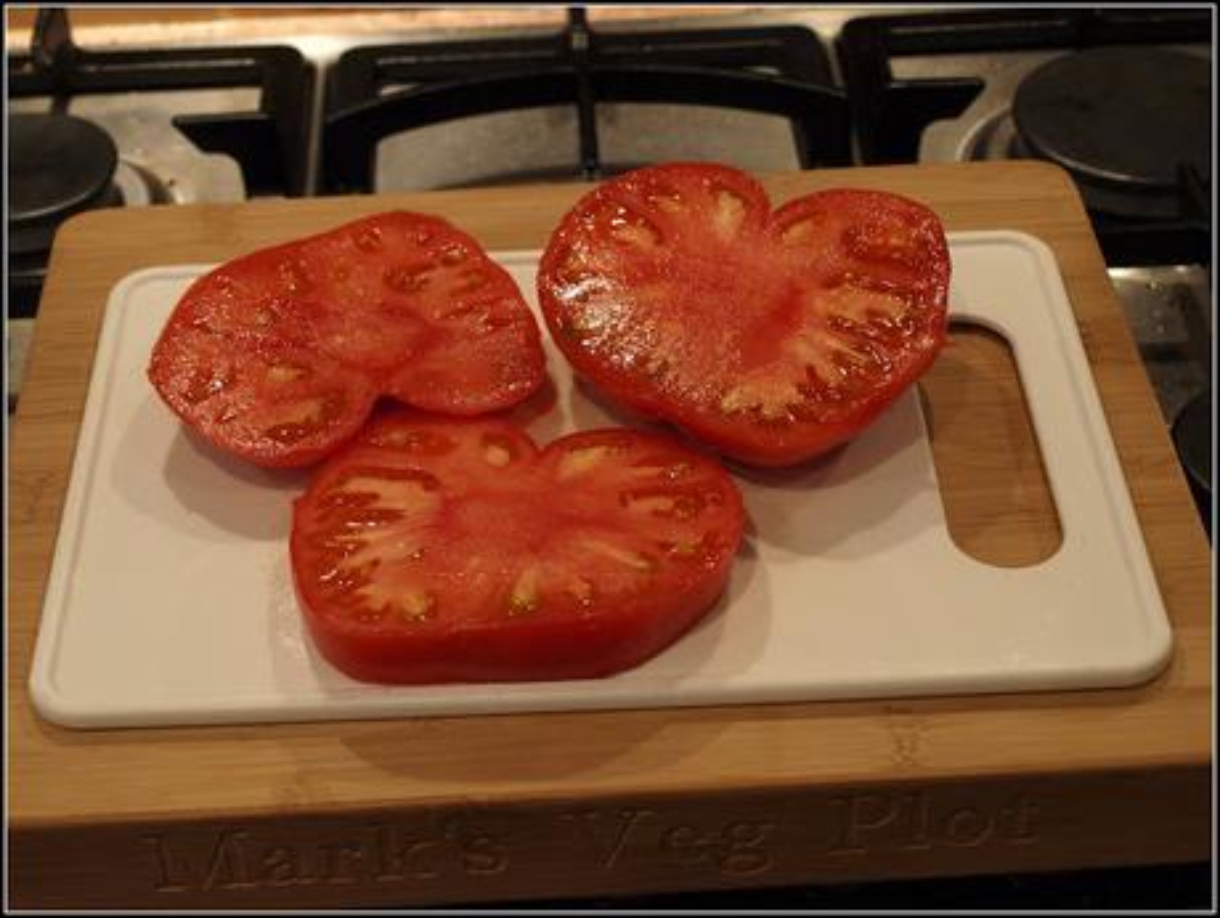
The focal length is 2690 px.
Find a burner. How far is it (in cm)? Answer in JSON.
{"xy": [1120, 123], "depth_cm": 89.8}
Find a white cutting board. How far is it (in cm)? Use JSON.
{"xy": [778, 614], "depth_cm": 70.8}
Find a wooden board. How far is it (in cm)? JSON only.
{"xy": [624, 757], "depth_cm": 68.8}
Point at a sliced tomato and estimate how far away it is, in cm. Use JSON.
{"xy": [510, 550], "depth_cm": 69.8}
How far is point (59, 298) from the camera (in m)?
0.799
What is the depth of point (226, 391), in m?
0.735
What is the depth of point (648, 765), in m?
0.687
